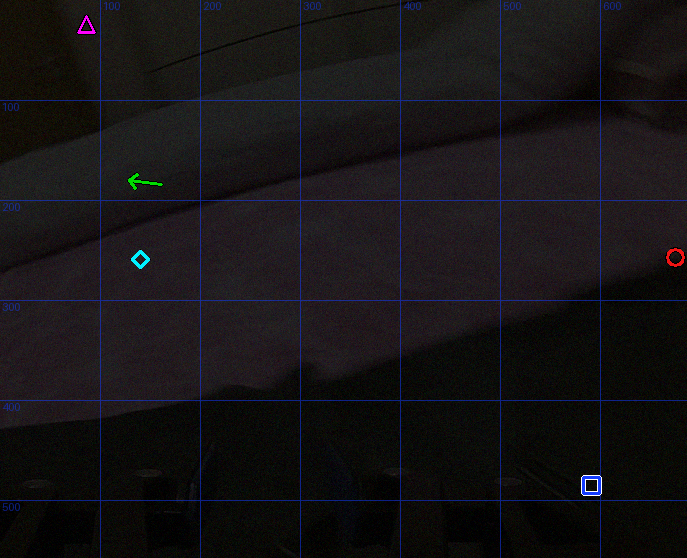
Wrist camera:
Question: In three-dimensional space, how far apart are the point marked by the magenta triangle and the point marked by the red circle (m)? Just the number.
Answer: 2.294

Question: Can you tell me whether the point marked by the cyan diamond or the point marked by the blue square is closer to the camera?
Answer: point marked by the blue square

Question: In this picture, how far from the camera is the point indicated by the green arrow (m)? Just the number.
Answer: 0.732

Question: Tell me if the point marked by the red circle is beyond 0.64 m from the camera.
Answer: nope

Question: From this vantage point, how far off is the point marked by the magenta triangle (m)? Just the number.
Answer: 1.828

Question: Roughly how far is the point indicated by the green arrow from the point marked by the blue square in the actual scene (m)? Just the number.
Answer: 0.741

